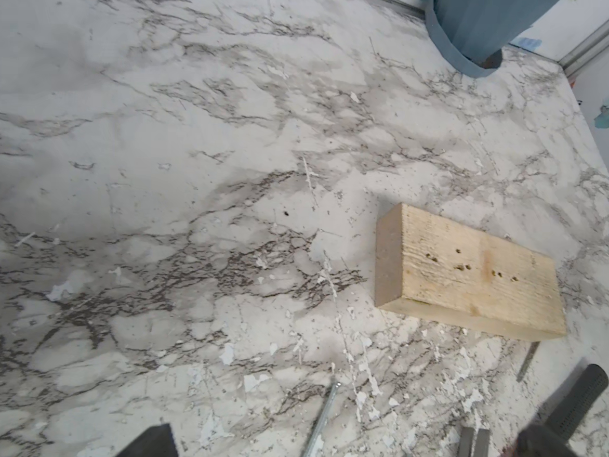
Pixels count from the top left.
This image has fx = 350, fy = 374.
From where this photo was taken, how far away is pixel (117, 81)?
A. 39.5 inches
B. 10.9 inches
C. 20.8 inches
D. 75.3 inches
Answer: B
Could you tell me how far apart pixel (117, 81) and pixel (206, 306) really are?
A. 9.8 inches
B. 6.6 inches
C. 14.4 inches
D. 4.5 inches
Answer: B
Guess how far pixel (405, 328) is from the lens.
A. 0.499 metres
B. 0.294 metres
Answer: B
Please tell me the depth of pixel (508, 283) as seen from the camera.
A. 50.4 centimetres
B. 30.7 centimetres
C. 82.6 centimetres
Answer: B
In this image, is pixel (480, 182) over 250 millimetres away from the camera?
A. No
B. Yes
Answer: B
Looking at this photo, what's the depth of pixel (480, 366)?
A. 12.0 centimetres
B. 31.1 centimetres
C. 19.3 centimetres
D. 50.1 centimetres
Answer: B
